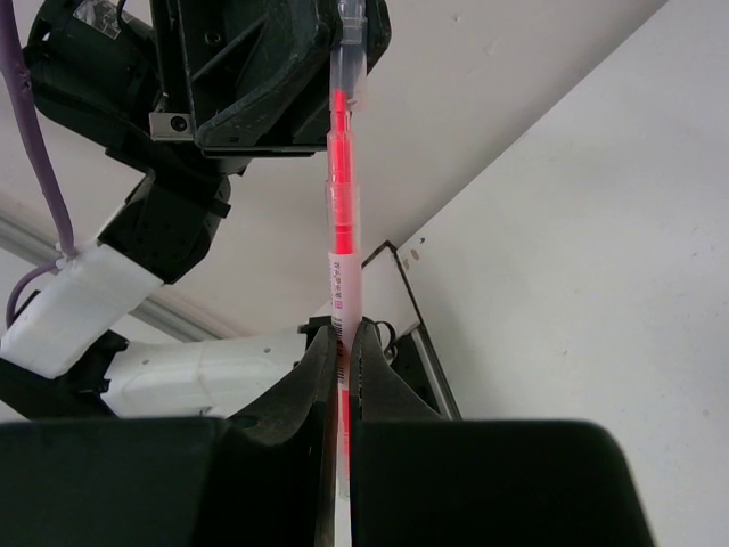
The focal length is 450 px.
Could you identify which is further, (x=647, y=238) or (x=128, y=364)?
(x=128, y=364)

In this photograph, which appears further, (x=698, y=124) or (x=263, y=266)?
(x=263, y=266)

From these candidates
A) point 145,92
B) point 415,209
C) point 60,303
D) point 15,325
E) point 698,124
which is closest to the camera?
point 145,92

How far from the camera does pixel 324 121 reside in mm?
154

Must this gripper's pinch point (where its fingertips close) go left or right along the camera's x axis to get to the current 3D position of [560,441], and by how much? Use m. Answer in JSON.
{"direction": "right", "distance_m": 0.019}

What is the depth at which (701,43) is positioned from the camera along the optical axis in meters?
0.471

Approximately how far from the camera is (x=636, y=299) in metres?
0.369

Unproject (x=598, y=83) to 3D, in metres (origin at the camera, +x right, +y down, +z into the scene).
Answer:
(0.292, -0.242, 0.560)

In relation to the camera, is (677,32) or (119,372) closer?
(119,372)

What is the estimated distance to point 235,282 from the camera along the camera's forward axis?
0.719 meters

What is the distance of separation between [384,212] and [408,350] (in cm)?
23.9

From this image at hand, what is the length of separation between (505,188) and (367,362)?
0.528m

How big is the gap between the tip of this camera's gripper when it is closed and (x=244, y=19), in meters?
0.112

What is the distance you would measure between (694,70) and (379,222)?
418 millimetres

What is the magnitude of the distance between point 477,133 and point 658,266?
34.4 centimetres

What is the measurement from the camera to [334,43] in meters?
0.114

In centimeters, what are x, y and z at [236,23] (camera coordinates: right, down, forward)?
(-4.6, -9.0, 15.8)

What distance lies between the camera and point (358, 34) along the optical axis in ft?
0.373

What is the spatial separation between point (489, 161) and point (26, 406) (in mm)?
621

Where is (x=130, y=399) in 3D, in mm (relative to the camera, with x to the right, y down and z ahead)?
(-217, 113, 410)

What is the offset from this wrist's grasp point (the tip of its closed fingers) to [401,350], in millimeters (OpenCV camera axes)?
(48, 71, 399)

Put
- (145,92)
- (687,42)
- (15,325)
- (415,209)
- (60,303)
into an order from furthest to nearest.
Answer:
(415,209) → (687,42) → (15,325) → (60,303) → (145,92)

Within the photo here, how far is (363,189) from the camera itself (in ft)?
2.177

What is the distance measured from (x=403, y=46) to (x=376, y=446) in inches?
24.16

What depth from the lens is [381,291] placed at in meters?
0.663

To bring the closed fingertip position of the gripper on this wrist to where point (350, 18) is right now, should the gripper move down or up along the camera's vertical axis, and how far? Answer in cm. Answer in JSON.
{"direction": "up", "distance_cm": 8.4}

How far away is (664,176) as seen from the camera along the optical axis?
0.414 meters
